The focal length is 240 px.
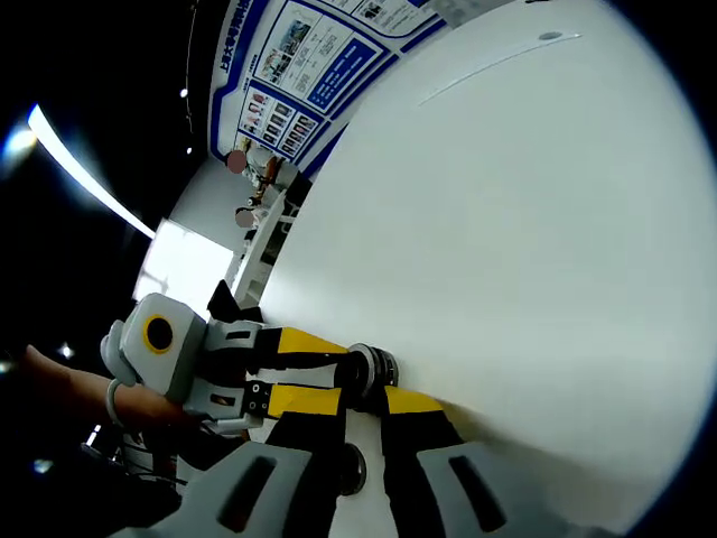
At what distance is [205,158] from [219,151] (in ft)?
1.48

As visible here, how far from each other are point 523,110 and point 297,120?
3000 mm

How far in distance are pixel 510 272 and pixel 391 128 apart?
35.0 centimetres

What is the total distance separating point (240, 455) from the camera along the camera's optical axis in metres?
0.05

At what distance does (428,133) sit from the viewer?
0.759 ft

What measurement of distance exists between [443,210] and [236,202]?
4.60m

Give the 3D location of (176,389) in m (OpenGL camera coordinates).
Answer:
(-0.134, -0.080, -0.116)

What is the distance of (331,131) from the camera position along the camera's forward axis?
244.8 centimetres

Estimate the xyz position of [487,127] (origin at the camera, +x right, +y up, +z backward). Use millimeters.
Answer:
(107, 129, -152)

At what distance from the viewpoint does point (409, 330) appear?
0.14 meters

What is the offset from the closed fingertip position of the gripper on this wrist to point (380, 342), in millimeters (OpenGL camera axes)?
(8, 17, -35)

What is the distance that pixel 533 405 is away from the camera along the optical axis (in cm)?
6.6

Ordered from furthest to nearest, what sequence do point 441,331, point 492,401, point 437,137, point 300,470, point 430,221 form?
point 437,137 → point 430,221 → point 441,331 → point 492,401 → point 300,470

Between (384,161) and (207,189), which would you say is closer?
(384,161)

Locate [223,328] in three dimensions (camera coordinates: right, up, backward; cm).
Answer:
(-11.5, -4.2, -16.8)

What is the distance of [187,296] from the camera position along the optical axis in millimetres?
3361

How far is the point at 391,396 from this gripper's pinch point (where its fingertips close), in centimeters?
3.9

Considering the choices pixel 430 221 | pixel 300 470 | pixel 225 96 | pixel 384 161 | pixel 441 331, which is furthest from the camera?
pixel 225 96

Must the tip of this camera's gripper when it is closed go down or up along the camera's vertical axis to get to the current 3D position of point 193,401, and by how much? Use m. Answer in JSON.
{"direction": "down", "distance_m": 0.033}

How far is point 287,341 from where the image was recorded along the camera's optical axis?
14.8 centimetres

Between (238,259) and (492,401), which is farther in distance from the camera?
(238,259)

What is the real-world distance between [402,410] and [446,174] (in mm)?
177

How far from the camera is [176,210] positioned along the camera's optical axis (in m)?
3.23

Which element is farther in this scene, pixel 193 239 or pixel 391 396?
pixel 193 239

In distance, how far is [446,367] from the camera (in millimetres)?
111

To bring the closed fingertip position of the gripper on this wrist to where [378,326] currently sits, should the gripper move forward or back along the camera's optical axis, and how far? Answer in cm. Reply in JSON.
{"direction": "forward", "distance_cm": 4.4}

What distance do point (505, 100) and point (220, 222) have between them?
4514mm
